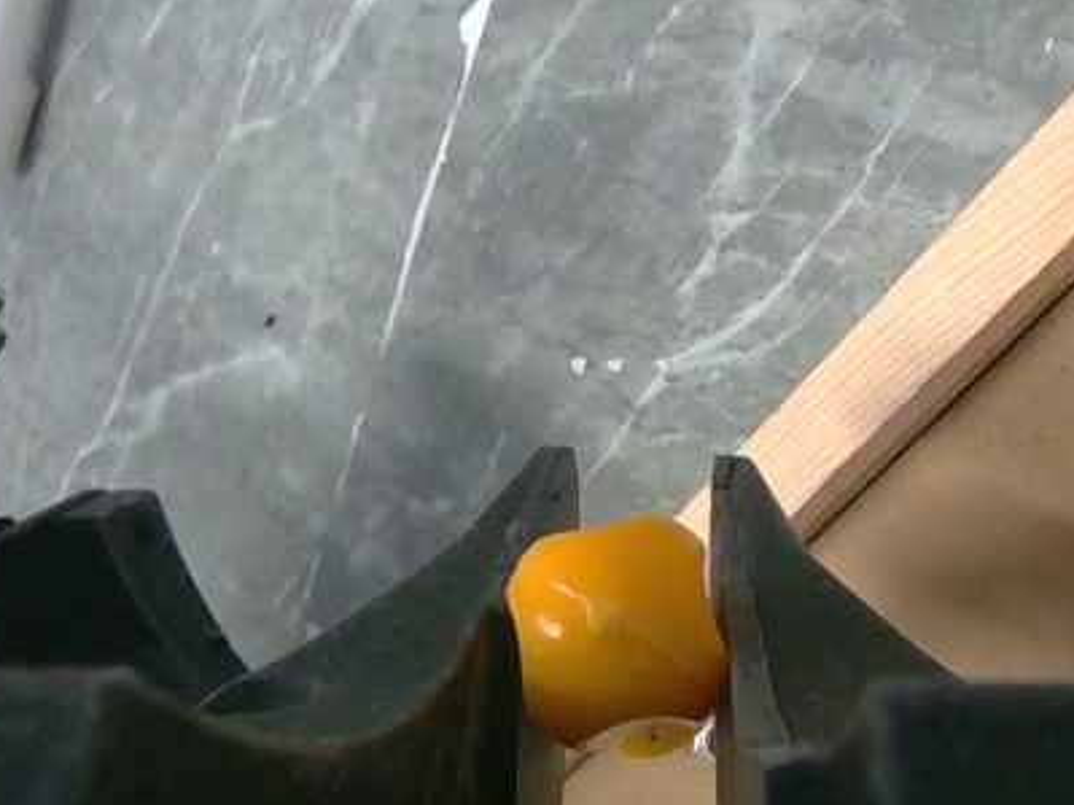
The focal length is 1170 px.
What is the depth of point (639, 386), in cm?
23.0
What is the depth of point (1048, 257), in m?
0.155
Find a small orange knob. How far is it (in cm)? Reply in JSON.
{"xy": [604, 588], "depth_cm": 9.5}
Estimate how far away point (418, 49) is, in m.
0.291
